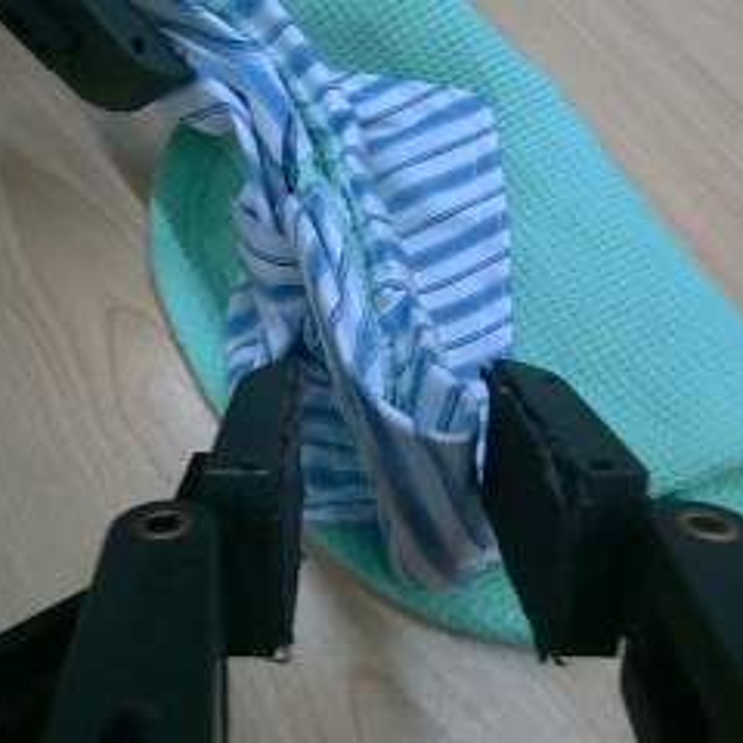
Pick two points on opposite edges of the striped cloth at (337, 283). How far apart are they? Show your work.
True size ~ 6.7 cm
Opposite edges: (227, 311), (506, 241)
Apparent size = sqrt((506 - 227)**2 + (311 - 241)**2) = 288 px
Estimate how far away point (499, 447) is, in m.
0.090
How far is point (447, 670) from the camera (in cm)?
13.4
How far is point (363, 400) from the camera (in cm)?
9.4
